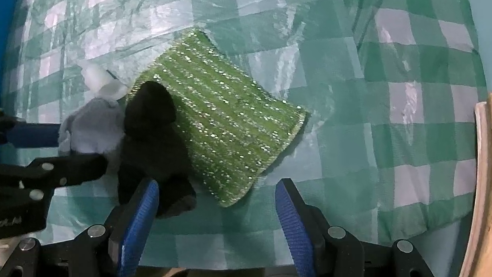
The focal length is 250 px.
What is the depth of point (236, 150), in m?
0.149
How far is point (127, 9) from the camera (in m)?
0.189
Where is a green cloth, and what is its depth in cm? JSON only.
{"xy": [234, 128], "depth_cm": 14.9}
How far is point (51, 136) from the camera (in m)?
0.142
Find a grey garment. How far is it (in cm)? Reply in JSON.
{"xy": [93, 128], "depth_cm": 13.9}
